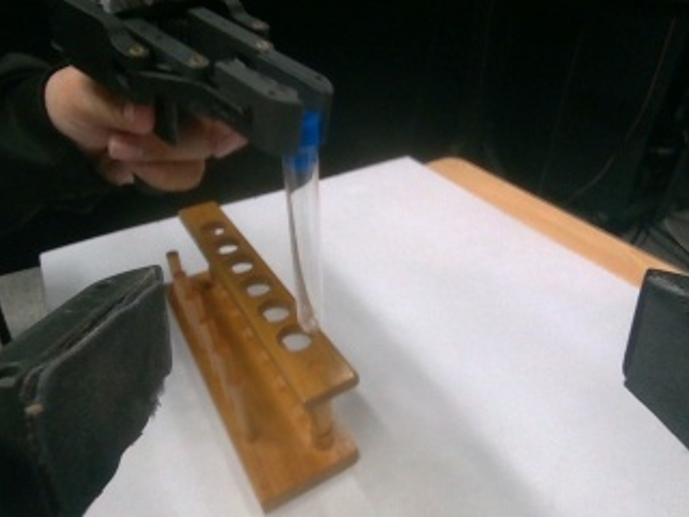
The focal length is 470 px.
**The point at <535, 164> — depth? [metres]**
1.63

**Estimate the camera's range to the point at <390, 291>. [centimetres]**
46

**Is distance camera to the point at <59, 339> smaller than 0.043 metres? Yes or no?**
no

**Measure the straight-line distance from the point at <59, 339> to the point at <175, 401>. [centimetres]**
32

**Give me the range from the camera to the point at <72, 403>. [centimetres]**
6

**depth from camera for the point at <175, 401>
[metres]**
0.35

